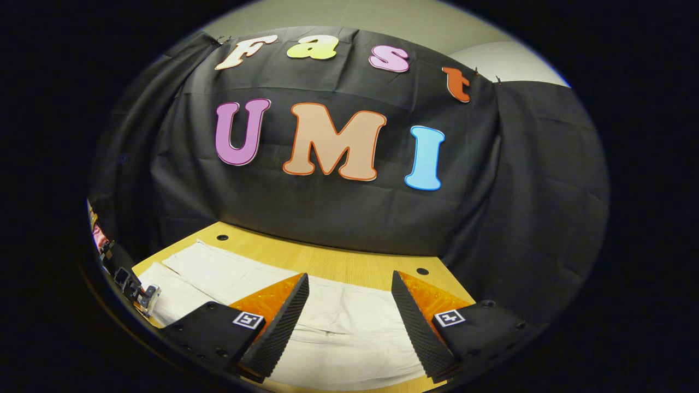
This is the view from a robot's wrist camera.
**Question:** What's the distance to the point at <466, 158> from the camera position in centimeters?
**Answer:** That's 64.8 cm.

**Question:** How far off is the bench at pixel <339, 262> from whoever took this picture in centimeters?
**Answer:** Approximately 58.7 cm.

**Question:** What's the straight distance from the bench at pixel <339, 262> over to the trousers at pixel <344, 332> in centimeters?
**Answer:** ~32.1 cm

**Question:** From the camera, how far is the trousers at pixel <344, 332> in centimeters?
**Answer:** Somewhere near 27.7 cm.

**Question:** At what distance from the camera does the point at <369, 209> appear in centimeters?
**Answer:** 64.5 cm.

**Question:** Guess how far the point at <265, 90> is from the lens. (Unit: centimeters)
**Answer:** That's 48.1 cm.

